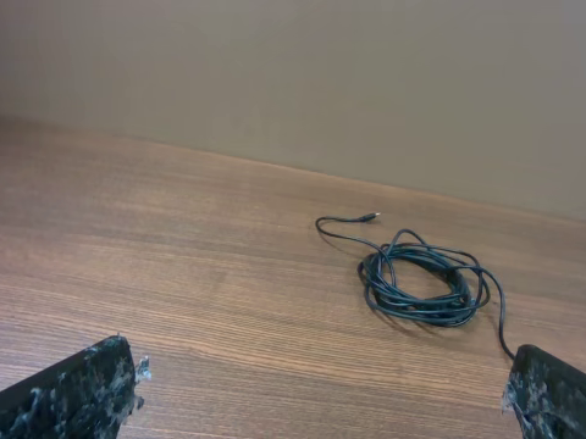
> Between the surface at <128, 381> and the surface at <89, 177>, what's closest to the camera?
surface at <128, 381>
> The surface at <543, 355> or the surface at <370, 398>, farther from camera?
surface at <370, 398>
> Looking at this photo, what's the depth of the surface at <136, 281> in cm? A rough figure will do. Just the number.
36
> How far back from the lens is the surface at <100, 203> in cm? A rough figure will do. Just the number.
46
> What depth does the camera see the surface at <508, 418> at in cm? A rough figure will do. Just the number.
28
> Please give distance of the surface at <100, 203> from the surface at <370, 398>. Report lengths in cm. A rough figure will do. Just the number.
36
